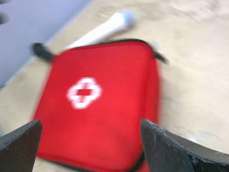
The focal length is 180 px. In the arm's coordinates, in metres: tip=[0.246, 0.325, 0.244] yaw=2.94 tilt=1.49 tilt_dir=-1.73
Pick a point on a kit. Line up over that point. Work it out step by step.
Kit: at (101, 113)
Where the gripper would land: (126, 162)
Offset right in the picture ~ -0.033 m
Offset up in the picture ~ 0.082 m
Picture right, in the arm's axes = (cos(yaw), sin(yaw)) = (cos(2.94), sin(2.94)) = (-0.980, 0.200)
Picture up, in the arm's axes = (-sin(yaw), cos(yaw)) = (-0.200, -0.980)
Move = offset right * picture right + offset up * picture up = -0.033 * (-0.980, 0.200) + 0.082 * (-0.200, -0.980) = (0.016, -0.087) m
New position = tip + move = (0.246, 0.325) + (0.016, -0.087) = (0.262, 0.238) m
Distance to move = sqrt(0.016**2 + (-0.087)**2) = 0.088 m
Lined up already (within 0.02 m)? 0.088 >= 0.02, so no
